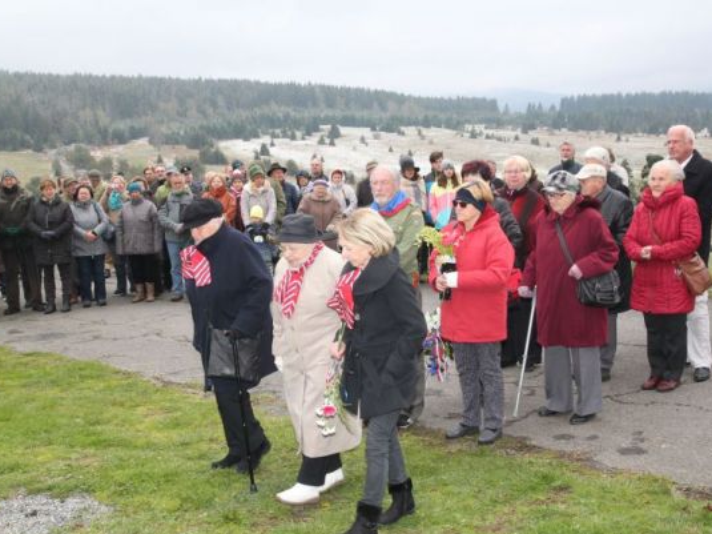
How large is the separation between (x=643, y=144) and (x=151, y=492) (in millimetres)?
65698

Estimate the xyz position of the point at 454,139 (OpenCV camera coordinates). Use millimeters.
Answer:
(8315, -10789, 68565)

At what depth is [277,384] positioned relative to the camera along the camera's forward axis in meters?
8.63

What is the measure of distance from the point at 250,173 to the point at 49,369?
5.21 m

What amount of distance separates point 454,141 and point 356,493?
60679 millimetres

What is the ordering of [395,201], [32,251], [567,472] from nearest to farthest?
[567,472], [395,201], [32,251]

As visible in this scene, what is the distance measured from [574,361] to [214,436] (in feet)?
10.2

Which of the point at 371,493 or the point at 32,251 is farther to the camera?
the point at 32,251

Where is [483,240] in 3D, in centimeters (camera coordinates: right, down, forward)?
(98, -20, 623)

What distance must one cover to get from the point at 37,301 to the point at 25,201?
1.76 m

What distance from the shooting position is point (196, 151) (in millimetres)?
64980

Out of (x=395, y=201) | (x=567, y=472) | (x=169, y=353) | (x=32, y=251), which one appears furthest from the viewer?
(x=32, y=251)

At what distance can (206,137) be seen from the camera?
70.0m

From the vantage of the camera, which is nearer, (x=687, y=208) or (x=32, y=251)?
(x=687, y=208)

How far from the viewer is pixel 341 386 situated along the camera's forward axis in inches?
193

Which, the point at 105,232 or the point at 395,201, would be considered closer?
the point at 395,201

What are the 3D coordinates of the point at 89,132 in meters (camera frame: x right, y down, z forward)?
(-25.48, -12.87, 77.29)

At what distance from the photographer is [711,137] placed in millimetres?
71539

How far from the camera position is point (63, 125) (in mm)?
76203

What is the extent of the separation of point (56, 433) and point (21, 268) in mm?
7546

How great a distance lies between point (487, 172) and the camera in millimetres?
7891

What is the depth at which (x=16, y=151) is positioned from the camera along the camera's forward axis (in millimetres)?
68163

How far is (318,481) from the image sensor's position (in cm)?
544
